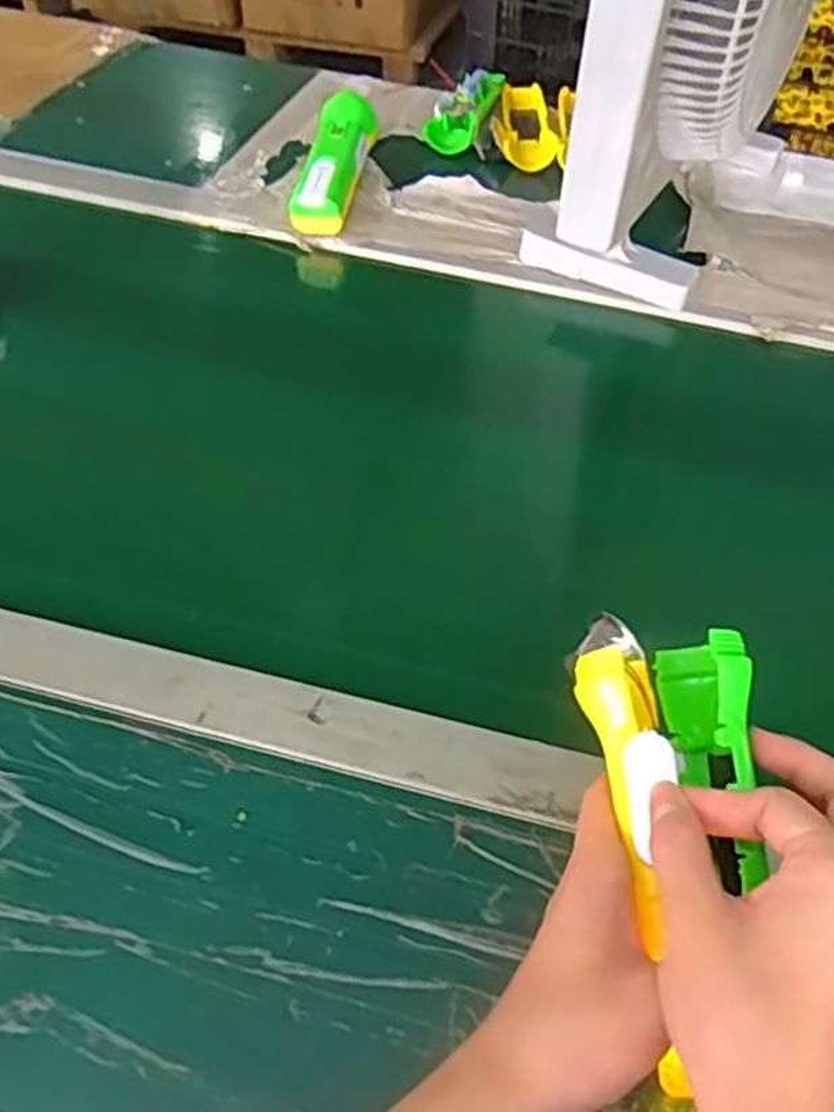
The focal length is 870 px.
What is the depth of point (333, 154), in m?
0.74
